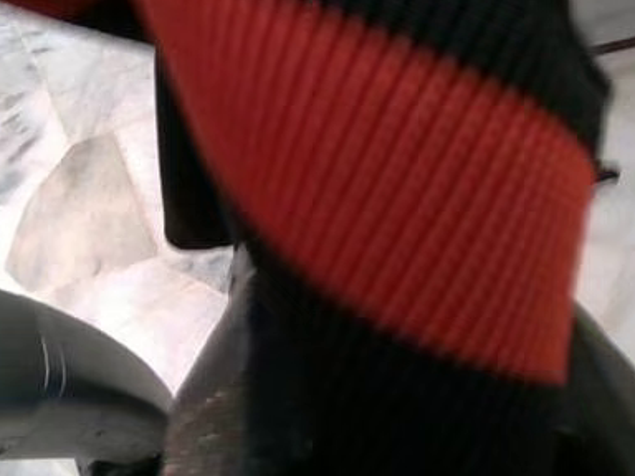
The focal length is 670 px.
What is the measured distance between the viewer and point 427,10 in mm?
63

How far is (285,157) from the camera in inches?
2.75

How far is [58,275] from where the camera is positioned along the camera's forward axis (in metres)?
1.090

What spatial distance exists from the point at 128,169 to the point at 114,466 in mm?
832

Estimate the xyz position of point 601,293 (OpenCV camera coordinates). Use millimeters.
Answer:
(403, 80, 951)

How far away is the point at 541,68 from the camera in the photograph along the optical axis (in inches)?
2.55

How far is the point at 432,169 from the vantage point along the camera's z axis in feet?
0.213

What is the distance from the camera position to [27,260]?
112.0 centimetres

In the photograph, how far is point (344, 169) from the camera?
0.220ft

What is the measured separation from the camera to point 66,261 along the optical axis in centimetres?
110.5

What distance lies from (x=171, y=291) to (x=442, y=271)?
1.003m

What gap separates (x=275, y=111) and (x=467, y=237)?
0.023m

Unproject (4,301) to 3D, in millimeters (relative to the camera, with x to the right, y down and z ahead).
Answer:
(-166, 34, 351)

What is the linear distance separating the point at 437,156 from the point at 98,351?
378 mm

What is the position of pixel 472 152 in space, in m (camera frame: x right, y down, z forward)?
(0.015, -0.008, 0.065)

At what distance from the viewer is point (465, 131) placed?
6.4 centimetres
